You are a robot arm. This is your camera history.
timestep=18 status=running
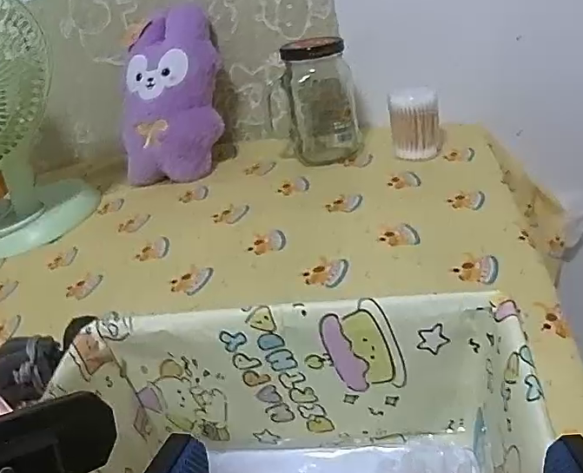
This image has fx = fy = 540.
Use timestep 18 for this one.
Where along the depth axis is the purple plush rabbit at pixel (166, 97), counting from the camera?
Approx. 24.2 inches.
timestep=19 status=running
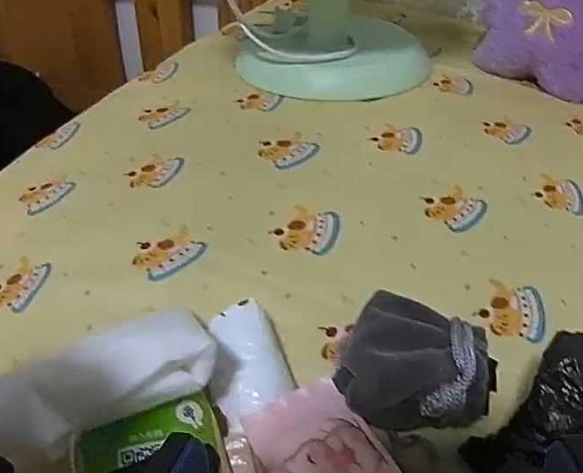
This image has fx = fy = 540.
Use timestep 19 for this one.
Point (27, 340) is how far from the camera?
Approx. 9.5 inches.
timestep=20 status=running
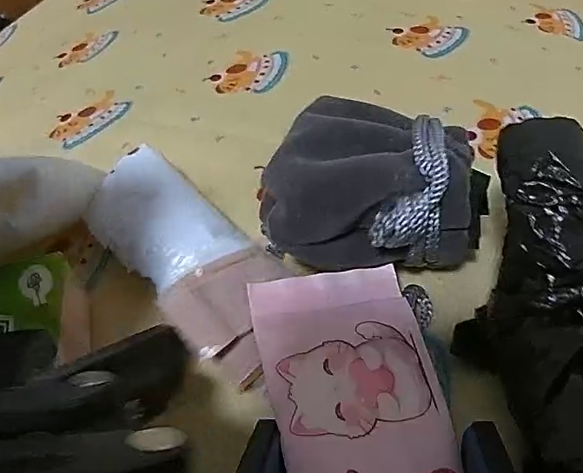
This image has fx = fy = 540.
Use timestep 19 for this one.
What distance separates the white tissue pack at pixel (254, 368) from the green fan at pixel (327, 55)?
Approx. 11.5 inches.
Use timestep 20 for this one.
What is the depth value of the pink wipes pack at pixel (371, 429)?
Approx. 4.2 inches.
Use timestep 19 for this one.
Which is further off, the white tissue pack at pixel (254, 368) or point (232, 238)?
Point (232, 238).
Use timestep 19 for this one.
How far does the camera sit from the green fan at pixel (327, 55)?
Approx. 16.3 inches.
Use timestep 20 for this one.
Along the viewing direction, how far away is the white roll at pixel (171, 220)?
Approx. 6.1 inches.
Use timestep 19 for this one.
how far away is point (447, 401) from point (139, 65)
Approx. 30.8 inches.
